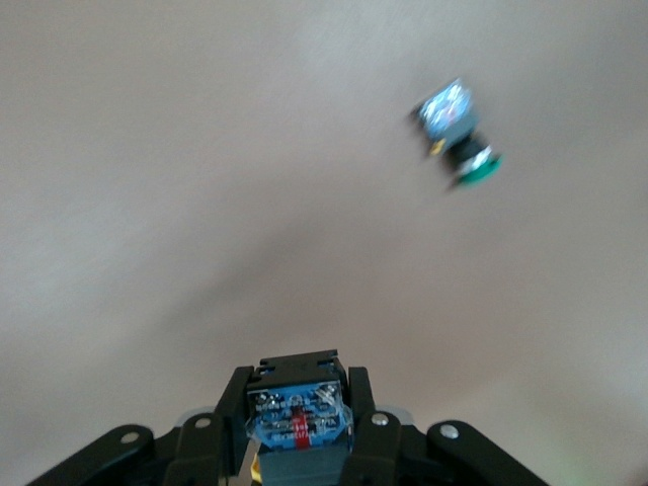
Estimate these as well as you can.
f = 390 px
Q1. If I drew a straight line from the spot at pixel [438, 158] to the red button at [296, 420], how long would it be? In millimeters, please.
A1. 269

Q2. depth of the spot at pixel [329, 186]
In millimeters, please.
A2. 345

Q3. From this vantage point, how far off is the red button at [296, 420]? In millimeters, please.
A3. 137

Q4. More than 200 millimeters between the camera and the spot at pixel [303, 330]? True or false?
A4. true

